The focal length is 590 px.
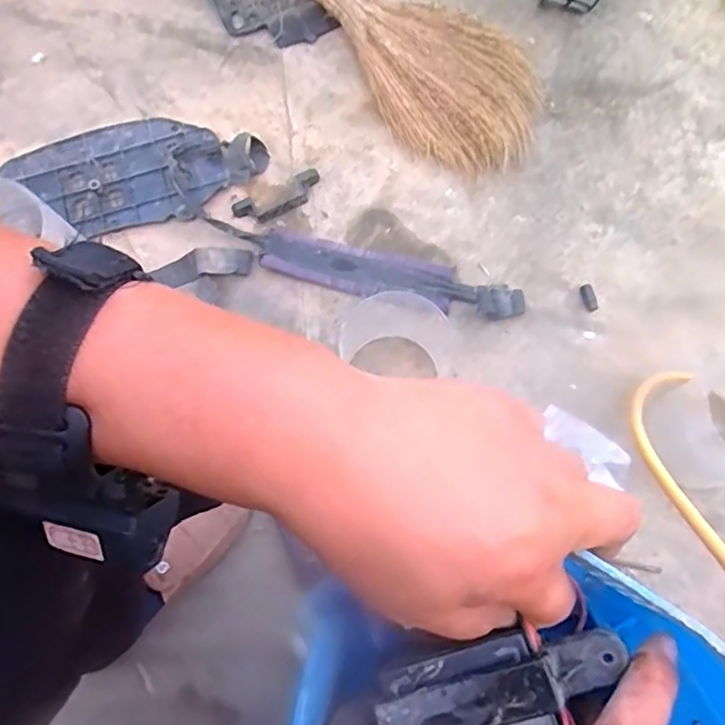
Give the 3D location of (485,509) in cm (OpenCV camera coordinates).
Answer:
(4.2, 5.0, 20.1)

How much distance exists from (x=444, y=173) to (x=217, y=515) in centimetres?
52.3

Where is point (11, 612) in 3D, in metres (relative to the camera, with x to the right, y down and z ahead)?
(-0.171, 0.122, 0.290)

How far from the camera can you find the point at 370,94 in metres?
0.827

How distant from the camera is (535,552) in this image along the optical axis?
20.5 cm

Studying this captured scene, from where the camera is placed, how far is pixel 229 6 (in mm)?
877

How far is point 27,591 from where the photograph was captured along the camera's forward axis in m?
0.293

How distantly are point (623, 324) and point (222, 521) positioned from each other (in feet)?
1.757

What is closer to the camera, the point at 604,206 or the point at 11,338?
the point at 11,338

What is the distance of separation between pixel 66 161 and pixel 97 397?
30.96 inches

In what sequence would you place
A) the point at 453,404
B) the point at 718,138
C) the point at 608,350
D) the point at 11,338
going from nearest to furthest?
the point at 11,338 → the point at 453,404 → the point at 608,350 → the point at 718,138

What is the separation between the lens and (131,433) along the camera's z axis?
18.7cm

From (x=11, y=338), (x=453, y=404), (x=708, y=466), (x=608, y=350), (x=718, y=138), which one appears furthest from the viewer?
(x=718, y=138)

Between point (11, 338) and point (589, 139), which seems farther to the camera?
point (589, 139)

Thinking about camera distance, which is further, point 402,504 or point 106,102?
point 106,102

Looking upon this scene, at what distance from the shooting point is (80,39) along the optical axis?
886mm

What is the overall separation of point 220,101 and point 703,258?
2.268 feet

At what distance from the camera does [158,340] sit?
0.191m

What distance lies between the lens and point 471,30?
2.634ft

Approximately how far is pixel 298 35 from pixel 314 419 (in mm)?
838

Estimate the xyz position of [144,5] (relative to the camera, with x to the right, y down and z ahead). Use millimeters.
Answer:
(-332, -543, 903)

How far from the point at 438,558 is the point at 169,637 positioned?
0.577 meters

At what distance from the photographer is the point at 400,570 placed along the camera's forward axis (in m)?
0.200
